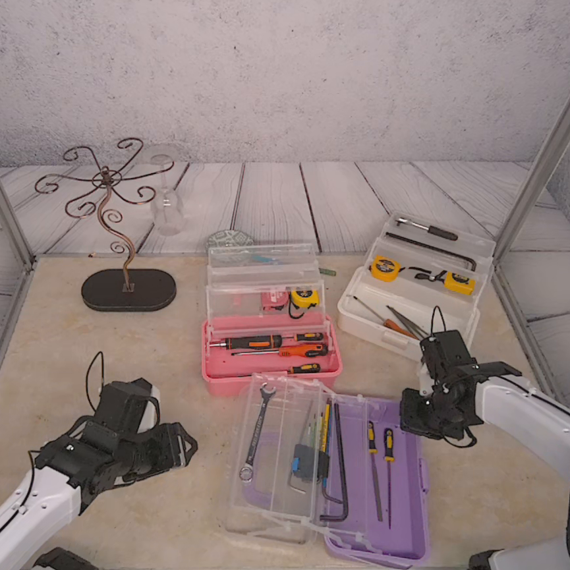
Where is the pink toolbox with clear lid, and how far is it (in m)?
(265, 313), 1.029 m
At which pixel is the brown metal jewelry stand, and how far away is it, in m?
(123, 290), 1.144 m
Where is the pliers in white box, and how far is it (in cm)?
(419, 333), 107.4 cm
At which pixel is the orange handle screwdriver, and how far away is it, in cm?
(290, 350), 103.7 cm
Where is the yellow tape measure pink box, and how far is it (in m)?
(312, 298), 1.028 m
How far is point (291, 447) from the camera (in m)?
0.82
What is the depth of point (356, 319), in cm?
102.6
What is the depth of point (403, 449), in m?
0.91
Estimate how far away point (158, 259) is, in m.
1.24
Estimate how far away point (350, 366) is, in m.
1.04
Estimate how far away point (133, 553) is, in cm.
80.8
